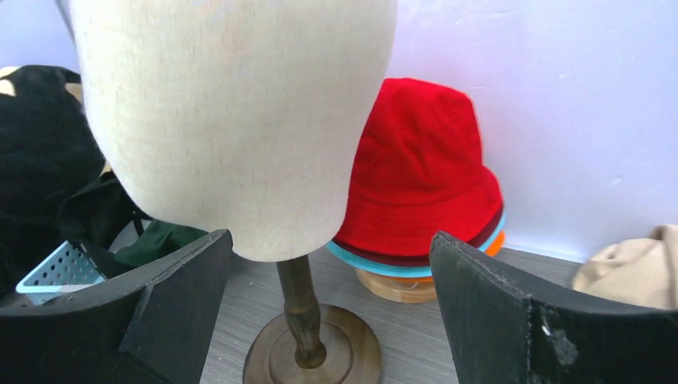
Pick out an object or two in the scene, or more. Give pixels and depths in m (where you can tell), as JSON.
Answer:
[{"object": "teal hat", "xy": [360, 262], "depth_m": 0.398}, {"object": "red hat", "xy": [416, 176], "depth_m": 0.348}, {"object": "orange hat", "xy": [493, 242]}]

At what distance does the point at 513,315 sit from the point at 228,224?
0.574 ft

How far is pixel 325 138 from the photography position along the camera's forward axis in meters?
0.202

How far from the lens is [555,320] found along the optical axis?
0.065 metres

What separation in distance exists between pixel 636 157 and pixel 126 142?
543 millimetres

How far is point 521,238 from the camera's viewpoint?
0.536m

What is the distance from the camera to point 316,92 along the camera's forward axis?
17.9cm

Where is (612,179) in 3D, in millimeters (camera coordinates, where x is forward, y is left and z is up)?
(449, -364, 22)

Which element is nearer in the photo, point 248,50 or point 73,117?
point 248,50

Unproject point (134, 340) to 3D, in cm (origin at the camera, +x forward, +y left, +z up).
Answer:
(7.8, 4.6, -3.3)

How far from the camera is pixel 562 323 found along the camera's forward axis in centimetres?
6.3

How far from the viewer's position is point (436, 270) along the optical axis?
140 mm

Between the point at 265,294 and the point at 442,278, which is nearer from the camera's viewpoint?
the point at 442,278

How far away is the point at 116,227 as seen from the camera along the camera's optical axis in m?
0.568

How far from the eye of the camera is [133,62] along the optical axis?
0.151 meters

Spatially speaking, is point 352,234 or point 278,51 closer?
point 278,51

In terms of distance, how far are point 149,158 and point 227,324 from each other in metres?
0.336

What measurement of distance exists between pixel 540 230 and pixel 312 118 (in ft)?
1.558
